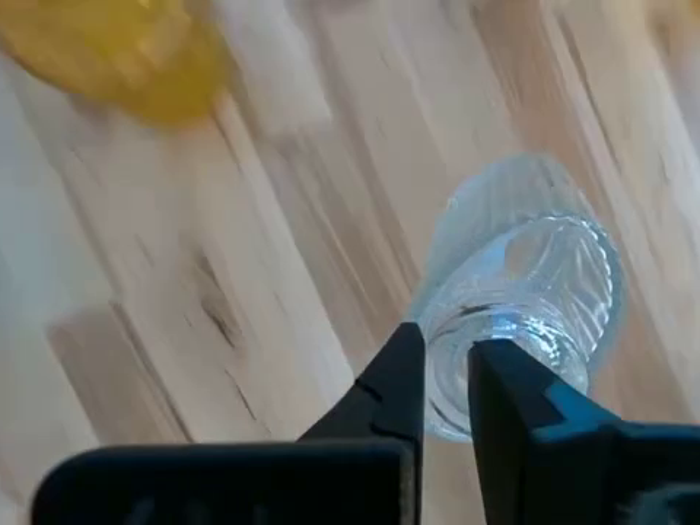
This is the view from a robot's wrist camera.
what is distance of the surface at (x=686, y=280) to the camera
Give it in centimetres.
The depth is 24.7 centimetres.
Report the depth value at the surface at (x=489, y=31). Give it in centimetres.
Roughly 24.5 centimetres.
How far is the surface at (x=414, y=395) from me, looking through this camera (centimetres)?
Estimated at 7.0 centimetres.
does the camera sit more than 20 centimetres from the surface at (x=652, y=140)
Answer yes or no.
Yes
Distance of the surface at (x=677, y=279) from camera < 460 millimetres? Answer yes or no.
Yes
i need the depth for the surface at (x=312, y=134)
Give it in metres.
The surface at (x=312, y=134) sits about 0.247 metres away.
